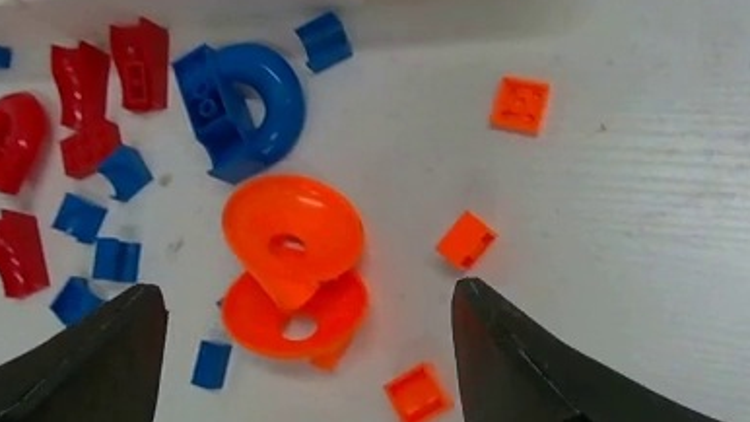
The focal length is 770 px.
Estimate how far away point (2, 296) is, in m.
0.320
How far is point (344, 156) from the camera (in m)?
0.272
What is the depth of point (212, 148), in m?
0.276
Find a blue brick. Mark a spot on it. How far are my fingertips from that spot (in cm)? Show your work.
Where the fingertips would meet: pixel (307, 297), depth ≈ 14.9 cm
Blue brick: pixel (325, 35), depth ≈ 27.7 cm
Ahead = object depth - fingertip depth = 27.7 - 14.9 = 12.8 cm
Right of the fingertips ≈ 0.2 cm
Down from the fingertips ≈ -7.8 cm
Distance = sqrt(ahead^2 + right^2 + down^2) = sqrt(12.8^2 + 0.2^2 + (-7.8)^2) = 15.0 cm
